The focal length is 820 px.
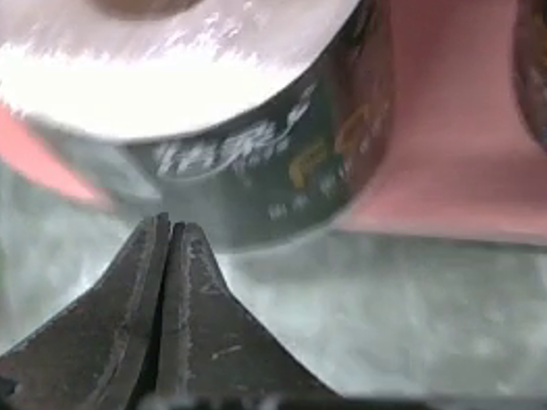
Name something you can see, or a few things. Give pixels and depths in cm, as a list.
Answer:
- bottom board (452,121): 26.4 cm

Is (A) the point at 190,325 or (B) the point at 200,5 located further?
(B) the point at 200,5

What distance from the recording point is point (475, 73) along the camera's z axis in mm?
266

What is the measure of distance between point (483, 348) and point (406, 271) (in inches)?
1.35

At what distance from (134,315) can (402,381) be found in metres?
0.190

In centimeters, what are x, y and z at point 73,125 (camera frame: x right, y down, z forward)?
(-4.2, -1.7, 16.9)

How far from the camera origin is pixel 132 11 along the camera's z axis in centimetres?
17.4

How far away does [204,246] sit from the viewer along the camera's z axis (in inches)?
4.99

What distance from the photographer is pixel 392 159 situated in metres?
0.265

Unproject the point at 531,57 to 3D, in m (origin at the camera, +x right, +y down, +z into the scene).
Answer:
(0.070, -0.041, 0.226)

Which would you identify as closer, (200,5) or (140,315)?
(140,315)

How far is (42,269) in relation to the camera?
309mm

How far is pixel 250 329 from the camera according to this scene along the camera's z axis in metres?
0.095

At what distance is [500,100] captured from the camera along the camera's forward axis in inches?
10.34

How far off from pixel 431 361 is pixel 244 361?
7.82 inches

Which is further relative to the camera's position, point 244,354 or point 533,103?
point 533,103

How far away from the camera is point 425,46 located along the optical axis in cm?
27.2

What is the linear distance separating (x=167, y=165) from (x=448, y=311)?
0.135 meters
